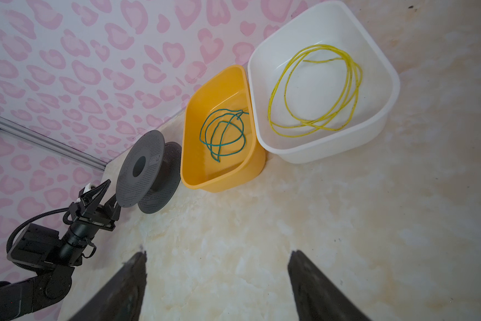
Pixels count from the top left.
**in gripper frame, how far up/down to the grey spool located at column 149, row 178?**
14.5 cm down

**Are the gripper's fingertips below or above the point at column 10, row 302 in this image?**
above

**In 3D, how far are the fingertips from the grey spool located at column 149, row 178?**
roughly 36.0 cm

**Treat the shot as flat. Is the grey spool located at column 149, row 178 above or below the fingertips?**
above

